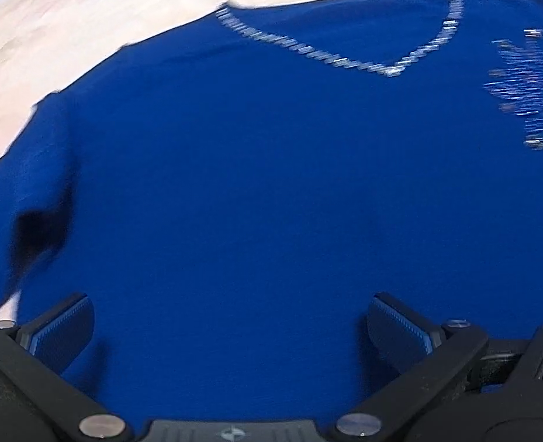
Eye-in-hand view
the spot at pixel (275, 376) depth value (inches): 6
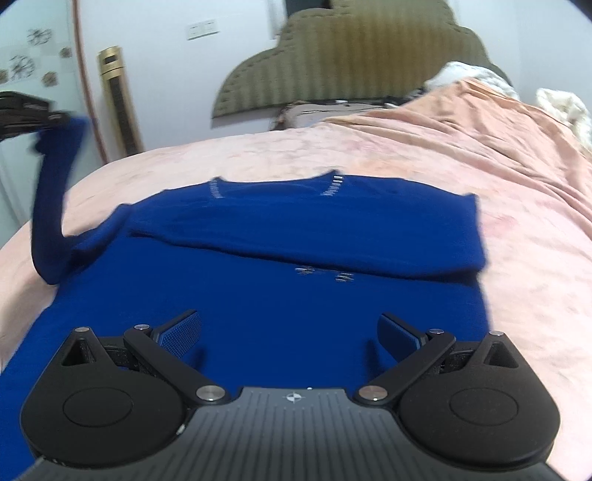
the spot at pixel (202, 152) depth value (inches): 24
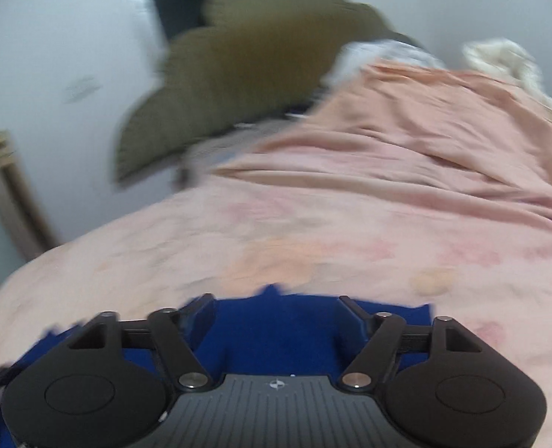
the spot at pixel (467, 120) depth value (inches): 13
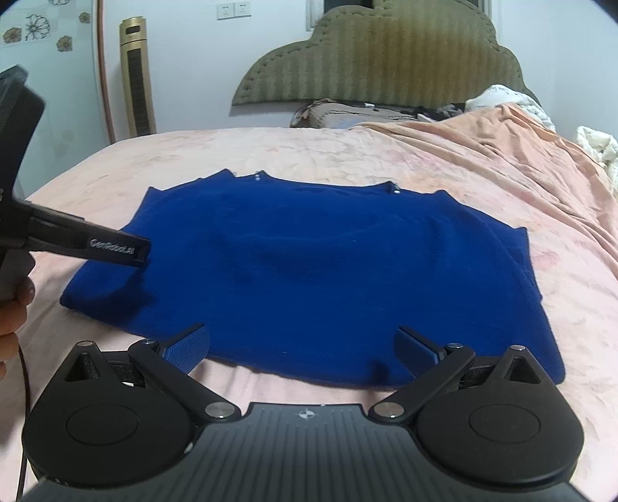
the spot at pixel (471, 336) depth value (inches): 7
